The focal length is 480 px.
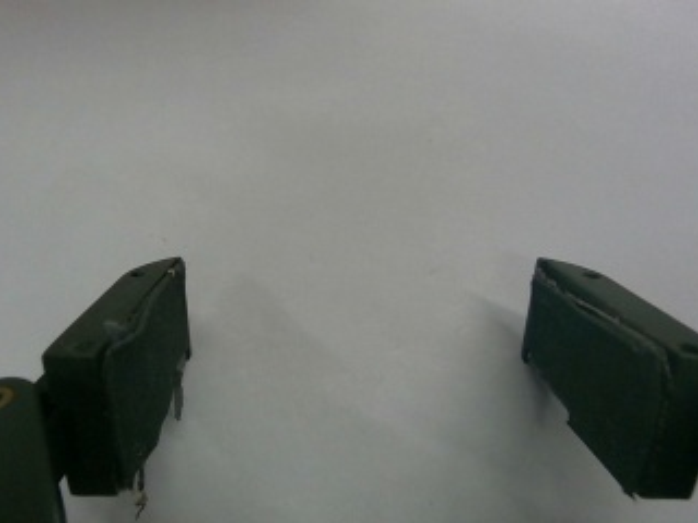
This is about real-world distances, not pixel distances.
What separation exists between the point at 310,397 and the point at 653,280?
91 mm

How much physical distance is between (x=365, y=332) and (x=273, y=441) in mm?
33

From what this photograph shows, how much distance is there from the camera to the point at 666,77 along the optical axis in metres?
0.16

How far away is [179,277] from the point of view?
0.09 m

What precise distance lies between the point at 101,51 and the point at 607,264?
17.0cm

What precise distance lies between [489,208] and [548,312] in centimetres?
5.0

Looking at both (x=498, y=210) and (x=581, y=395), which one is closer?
(x=581, y=395)

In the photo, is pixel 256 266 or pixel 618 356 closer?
pixel 618 356

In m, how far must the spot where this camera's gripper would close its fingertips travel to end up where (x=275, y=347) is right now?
0.02

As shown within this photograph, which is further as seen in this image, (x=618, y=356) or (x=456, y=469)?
(x=456, y=469)

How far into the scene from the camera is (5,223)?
0.12 metres

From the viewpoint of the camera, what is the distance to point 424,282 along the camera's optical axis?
0.12 meters

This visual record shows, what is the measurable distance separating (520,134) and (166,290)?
11.2cm

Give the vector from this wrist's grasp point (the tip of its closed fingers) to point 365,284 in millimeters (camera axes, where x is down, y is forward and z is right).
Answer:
(-1, 8, 3)

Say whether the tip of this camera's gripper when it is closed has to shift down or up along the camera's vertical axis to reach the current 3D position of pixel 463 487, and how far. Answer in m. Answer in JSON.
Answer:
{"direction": "down", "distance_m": 0.040}

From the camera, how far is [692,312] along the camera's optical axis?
12.4 cm

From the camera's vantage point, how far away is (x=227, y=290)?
11.7cm

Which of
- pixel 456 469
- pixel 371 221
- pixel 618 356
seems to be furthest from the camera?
pixel 371 221

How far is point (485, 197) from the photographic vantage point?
13.5cm

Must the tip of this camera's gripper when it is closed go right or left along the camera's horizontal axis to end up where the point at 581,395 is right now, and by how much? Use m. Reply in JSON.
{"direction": "right", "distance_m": 0.037}

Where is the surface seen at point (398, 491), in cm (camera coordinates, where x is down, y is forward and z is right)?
(4.7, 9.8, 1.0)

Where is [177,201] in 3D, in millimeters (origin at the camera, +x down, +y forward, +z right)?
(-17, 128, -47)

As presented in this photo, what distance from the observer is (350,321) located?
0.12 m

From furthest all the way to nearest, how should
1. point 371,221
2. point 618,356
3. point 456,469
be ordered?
point 371,221, point 456,469, point 618,356

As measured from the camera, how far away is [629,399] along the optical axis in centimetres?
6.9

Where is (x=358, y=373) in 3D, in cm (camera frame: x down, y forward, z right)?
(2.6, 11.0, 0.2)

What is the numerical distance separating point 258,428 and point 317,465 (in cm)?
1.5
